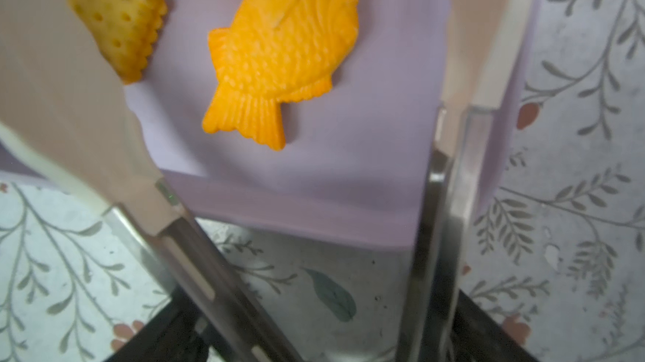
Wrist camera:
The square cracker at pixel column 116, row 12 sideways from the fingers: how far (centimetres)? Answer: left 6.9 centimetres
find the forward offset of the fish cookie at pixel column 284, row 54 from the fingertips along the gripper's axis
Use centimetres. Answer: 1.8 centimetres
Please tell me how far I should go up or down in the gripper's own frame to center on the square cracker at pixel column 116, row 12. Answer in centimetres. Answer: up 8.8 centimetres
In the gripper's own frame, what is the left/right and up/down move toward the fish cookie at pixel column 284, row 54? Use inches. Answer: left 0.5 inches / up 3.0 inches
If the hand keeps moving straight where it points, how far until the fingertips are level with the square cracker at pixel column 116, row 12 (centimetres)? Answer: 2.8 centimetres
